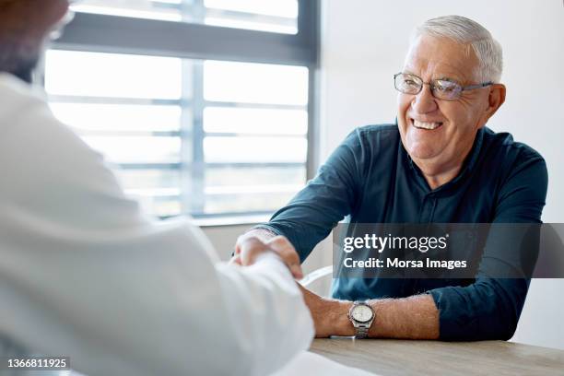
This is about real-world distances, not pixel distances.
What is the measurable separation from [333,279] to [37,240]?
1.77 meters

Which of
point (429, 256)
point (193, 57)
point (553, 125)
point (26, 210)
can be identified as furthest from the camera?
point (193, 57)

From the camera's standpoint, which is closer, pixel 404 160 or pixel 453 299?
pixel 453 299

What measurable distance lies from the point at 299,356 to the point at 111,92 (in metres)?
2.75

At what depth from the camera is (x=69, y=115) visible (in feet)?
12.0

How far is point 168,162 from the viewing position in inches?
155

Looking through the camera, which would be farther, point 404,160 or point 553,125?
point 553,125

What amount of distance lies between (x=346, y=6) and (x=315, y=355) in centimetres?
317

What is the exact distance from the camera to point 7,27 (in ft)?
2.67

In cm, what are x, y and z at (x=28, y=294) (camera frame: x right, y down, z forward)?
(-27, 11, 76)

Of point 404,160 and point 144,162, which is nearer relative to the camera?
point 404,160

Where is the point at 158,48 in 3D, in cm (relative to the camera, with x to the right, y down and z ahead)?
(-66, -74, 373)

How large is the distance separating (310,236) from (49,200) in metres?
1.39

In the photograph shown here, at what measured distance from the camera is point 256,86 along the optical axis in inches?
167

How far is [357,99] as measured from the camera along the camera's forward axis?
4109 mm

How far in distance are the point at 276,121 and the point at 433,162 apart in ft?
7.34

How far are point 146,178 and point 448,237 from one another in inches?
83.6

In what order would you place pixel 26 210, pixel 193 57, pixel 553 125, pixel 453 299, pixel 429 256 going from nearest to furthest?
pixel 26 210 → pixel 453 299 → pixel 429 256 → pixel 553 125 → pixel 193 57

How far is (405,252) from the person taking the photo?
2.21 metres

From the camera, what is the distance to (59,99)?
3.62 meters

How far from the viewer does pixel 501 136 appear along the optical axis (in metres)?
2.24

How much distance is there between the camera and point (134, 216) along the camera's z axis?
0.80 meters

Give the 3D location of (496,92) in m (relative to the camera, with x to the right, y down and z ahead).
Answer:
(0.68, -0.30, 2.23)
